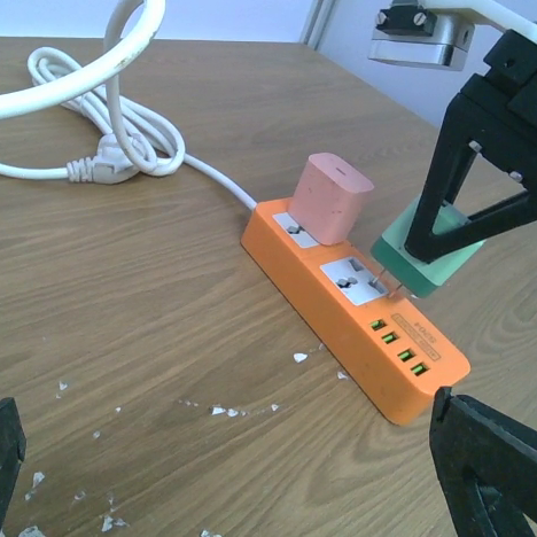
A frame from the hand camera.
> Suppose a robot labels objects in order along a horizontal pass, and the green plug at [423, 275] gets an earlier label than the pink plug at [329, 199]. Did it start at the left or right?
right
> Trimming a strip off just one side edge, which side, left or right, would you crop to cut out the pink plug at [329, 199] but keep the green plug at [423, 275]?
left
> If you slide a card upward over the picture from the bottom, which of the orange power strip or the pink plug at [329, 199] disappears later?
the pink plug
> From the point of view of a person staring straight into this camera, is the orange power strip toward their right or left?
left
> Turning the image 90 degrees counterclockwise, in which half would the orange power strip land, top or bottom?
top
